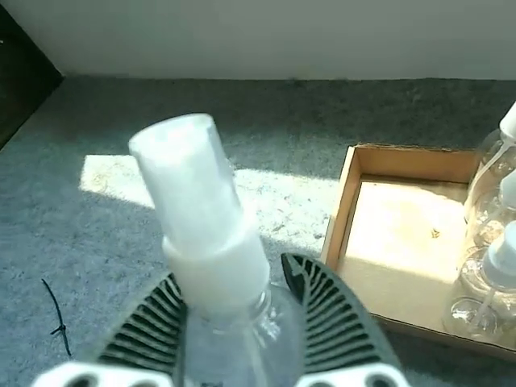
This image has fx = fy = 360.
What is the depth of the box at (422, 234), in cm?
29.2
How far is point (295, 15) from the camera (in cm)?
42.5
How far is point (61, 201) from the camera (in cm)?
46.2
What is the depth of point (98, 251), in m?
0.401
